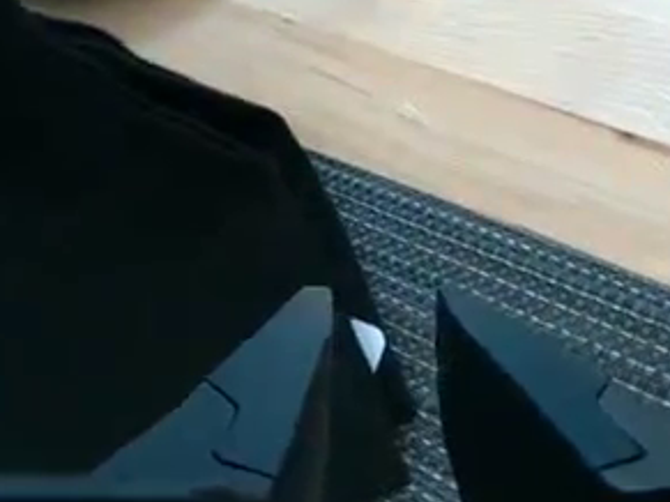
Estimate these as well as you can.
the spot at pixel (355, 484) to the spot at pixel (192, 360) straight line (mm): 79
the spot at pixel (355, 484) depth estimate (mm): 240
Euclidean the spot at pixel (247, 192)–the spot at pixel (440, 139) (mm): 78
